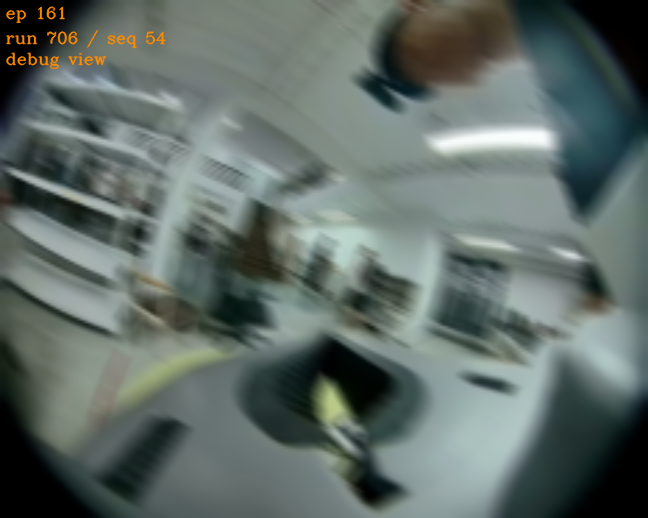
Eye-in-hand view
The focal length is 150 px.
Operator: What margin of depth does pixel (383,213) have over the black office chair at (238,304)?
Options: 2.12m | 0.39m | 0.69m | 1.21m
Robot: 2.12m
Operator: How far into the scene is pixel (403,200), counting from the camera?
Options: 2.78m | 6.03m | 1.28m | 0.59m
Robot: 2.78m
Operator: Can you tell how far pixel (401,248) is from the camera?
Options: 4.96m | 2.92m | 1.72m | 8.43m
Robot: 2.92m
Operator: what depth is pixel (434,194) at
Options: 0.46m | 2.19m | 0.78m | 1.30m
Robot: 2.19m
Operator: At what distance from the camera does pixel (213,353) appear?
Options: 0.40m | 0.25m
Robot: 0.40m
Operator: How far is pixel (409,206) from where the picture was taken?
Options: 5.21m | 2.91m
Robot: 2.91m
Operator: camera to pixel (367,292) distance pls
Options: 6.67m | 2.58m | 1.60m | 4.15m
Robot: 2.58m
